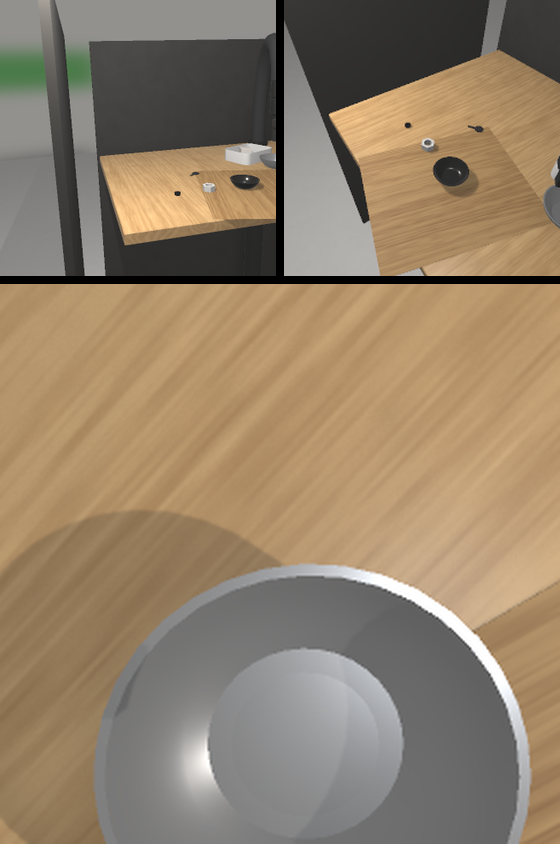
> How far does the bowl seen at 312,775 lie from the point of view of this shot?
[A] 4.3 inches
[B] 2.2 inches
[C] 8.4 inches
[C] 8.4 inches
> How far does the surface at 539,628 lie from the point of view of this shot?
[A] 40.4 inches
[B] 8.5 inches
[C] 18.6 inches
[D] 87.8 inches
[B] 8.5 inches
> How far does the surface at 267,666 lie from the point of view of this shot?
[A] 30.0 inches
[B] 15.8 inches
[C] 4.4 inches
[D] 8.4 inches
[D] 8.4 inches
